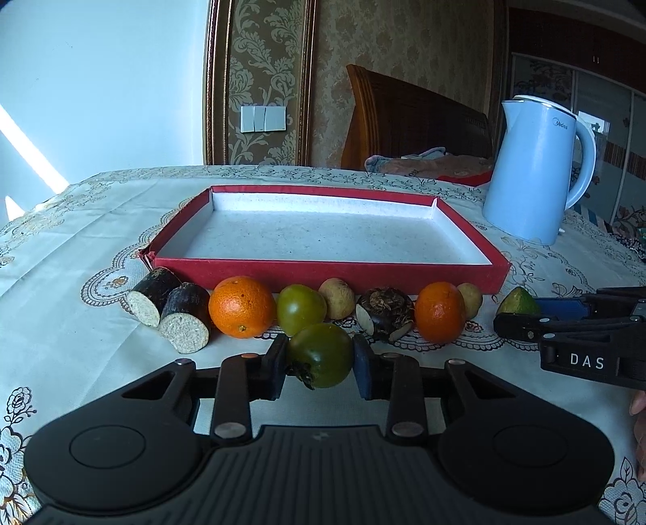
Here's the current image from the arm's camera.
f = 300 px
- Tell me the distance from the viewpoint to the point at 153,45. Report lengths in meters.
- 0.596 m
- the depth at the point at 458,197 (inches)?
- 21.7 in
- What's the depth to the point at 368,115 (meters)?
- 1.118 m
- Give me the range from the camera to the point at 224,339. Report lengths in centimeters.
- 19.2 cm
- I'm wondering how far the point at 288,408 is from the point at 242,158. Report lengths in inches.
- 36.4 in
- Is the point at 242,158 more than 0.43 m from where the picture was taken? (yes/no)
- yes
